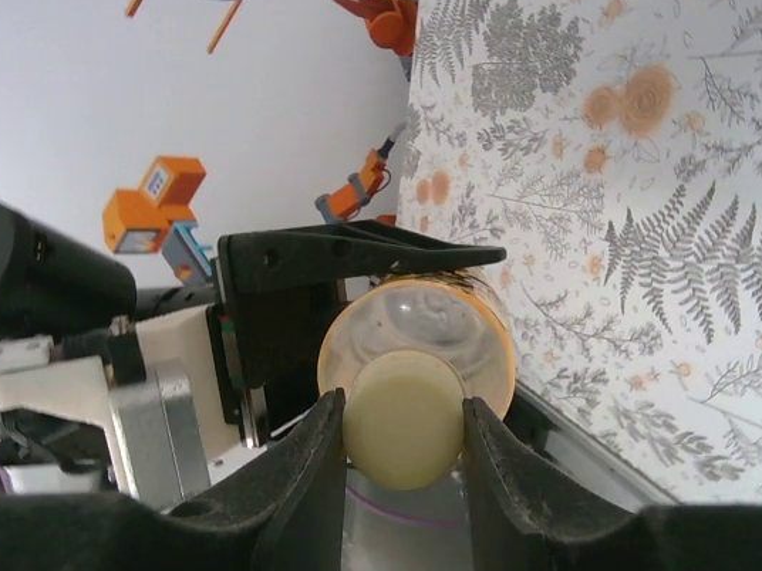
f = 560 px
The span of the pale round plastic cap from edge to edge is 2.7cm.
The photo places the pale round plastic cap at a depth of 12.7cm.
